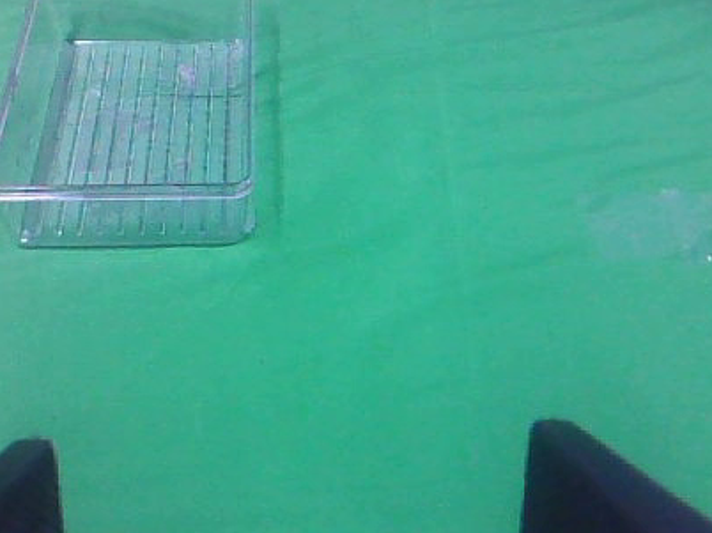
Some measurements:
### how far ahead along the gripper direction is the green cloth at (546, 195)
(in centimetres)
36.0 cm forward.

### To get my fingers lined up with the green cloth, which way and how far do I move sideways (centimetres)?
15.3 cm to the right, roughly.

